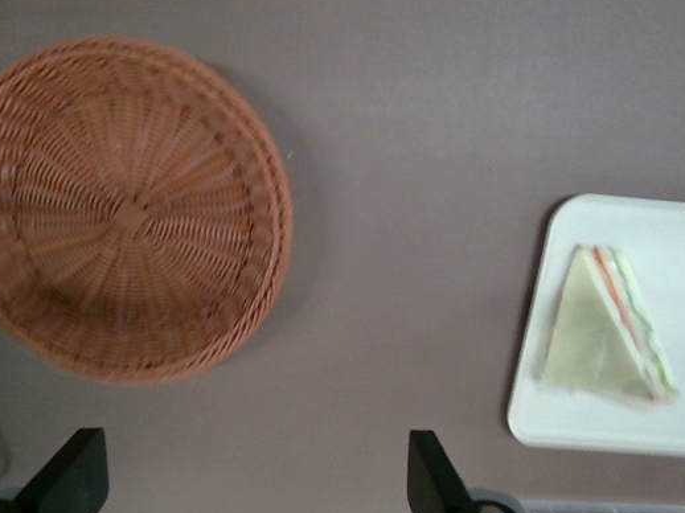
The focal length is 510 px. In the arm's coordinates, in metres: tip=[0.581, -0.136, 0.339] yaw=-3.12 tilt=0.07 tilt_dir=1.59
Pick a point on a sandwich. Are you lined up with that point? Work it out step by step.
Sandwich: at (606, 351)
Going straight down, the gripper lands at: (283, 258)
Offset right in the image ≈ 0.306 m
Offset up in the image ≈ -0.101 m
Image right, in the arm's axes = (cos(yaw), sin(yaw)) = (cos(-3.12), sin(-3.12)) = (-1.000, -0.022)
Image up, in the arm's axes = (-sin(yaw), cos(yaw)) = (0.022, -1.000)
Move = offset right × image right + offset up × image up = 0.306 × (-1.000, -0.022) + (-0.101) × (0.022, -1.000) = (-0.308, 0.094) m
Target = tip + move = (0.581, -0.136) + (-0.308, 0.094) = (0.273, -0.042) m
Distance to move = √((-0.308)² + 0.094²) = 0.322 m
Lined up (within 0.02 m)? 0.322 ≥ 0.02, so no
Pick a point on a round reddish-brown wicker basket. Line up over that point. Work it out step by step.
Round reddish-brown wicker basket: at (118, 216)
Going straight down, the gripper lands at: (283, 258)
Offset right in the image ≈ -0.150 m
Offset up in the image ≈ 0.033 m
Image right, in the arm's axes = (cos(yaw), sin(yaw)) = (cos(-3.12), sin(-3.12)) = (-1.000, -0.022)
Image up, in the arm's axes = (-sin(yaw), cos(yaw)) = (0.022, -1.000)
Move = offset right × image right + offset up × image up = -0.150 × (-1.000, -0.022) + 0.033 × (0.022, -1.000) = (0.151, -0.030) m
Target = tip + move = (0.581, -0.136) + (0.151, -0.030) = (0.732, -0.166) m
Distance to move = √(0.151² + (-0.030)²) = 0.154 m
Already lined up (within 0.02 m)? 0.154 ≥ 0.02, so no
